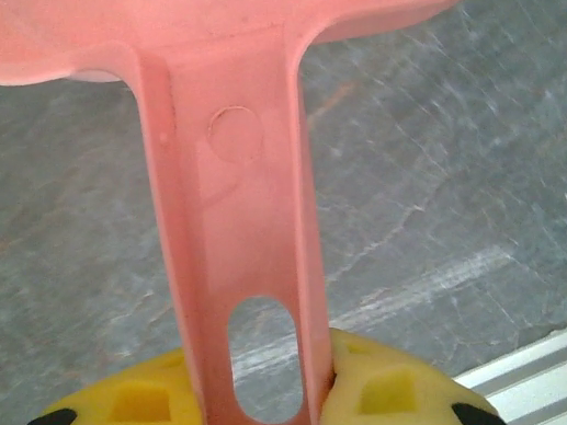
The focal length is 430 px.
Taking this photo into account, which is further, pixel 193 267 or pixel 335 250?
pixel 335 250

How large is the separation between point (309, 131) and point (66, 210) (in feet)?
0.51

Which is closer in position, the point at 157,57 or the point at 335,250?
the point at 157,57

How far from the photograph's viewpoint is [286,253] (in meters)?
0.08

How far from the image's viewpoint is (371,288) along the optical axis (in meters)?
0.27

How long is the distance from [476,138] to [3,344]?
1.039ft

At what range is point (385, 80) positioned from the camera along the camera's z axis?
10.40 inches

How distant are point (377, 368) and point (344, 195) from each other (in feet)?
0.64

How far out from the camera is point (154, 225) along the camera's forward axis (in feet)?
0.85

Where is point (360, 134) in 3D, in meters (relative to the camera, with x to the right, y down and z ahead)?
(0.047, -0.048, 0.265)

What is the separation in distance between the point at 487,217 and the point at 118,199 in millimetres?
227

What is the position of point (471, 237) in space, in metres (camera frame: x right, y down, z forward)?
(0.116, 0.015, 0.274)

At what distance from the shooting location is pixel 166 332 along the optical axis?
263mm

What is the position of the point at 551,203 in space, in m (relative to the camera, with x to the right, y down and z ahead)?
(0.166, -0.006, 0.276)

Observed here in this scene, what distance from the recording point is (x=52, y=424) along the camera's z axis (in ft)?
0.20

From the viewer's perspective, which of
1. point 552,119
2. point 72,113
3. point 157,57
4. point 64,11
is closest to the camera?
point 157,57

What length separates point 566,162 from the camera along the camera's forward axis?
0.904 feet

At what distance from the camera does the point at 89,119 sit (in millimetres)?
252

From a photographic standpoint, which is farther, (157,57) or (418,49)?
(418,49)

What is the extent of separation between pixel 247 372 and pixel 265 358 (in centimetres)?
1.4

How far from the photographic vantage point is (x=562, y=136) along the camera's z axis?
27.4cm

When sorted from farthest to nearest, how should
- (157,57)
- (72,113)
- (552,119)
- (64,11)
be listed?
1. (552,119)
2. (72,113)
3. (64,11)
4. (157,57)

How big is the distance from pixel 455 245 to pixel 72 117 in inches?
9.72
